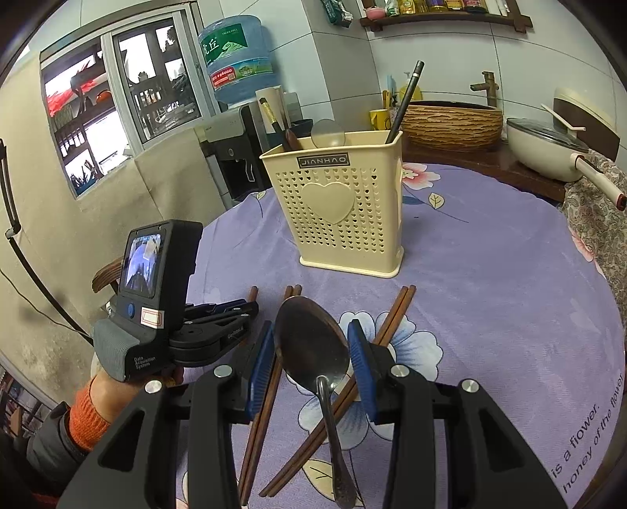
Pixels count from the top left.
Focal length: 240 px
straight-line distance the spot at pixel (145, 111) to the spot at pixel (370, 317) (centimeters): 121.3
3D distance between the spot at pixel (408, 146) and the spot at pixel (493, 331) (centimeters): 68.0
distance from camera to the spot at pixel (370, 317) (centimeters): 23.5
